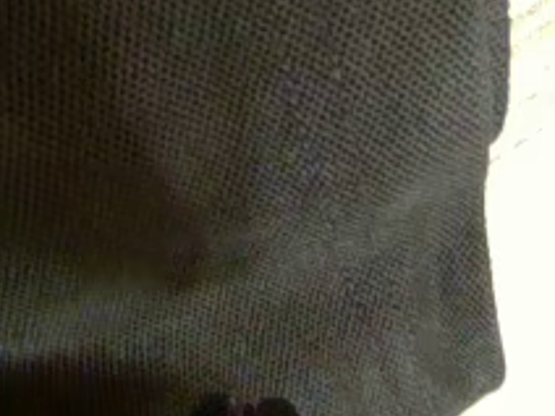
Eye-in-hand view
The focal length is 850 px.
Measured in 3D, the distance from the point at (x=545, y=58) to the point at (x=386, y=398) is 0.06 m.
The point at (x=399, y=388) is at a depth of 0.14 m.
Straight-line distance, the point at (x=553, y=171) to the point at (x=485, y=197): 0.01 m.
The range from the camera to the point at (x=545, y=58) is 0.11 m.
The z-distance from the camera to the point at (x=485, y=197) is 0.13 m.
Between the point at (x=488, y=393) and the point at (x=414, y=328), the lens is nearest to the point at (x=414, y=328).
